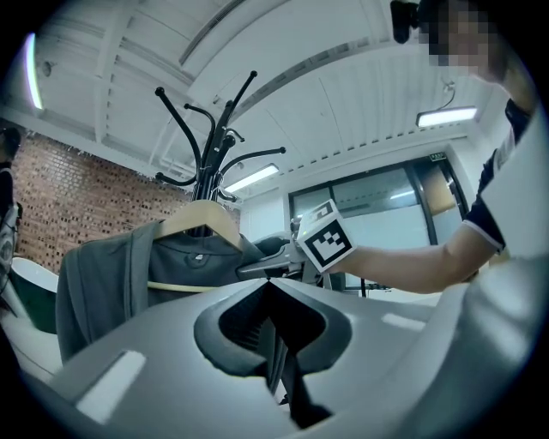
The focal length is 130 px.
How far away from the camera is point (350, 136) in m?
1.69

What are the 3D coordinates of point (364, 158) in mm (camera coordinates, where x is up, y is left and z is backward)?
(1040, -1658, -1838)

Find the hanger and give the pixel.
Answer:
(196,219)

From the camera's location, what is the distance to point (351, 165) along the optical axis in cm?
201.8

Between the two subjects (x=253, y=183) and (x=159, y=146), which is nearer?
(x=159, y=146)

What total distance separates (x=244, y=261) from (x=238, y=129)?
1989 millimetres

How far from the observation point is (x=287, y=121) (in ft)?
5.01

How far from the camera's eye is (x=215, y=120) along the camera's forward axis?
1451 millimetres

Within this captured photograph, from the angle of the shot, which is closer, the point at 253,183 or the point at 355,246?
the point at 355,246

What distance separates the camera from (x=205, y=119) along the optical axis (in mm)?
1409

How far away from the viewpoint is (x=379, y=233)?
1842 mm

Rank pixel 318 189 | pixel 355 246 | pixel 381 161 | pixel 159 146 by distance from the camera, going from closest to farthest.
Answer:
pixel 355 246
pixel 159 146
pixel 381 161
pixel 318 189

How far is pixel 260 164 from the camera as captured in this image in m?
2.41

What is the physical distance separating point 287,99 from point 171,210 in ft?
8.36

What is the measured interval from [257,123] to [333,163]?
1.50 meters

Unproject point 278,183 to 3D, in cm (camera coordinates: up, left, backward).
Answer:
(75.7, -19.5, -281.8)

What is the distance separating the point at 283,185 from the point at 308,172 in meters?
0.62

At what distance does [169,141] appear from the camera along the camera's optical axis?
1367 mm
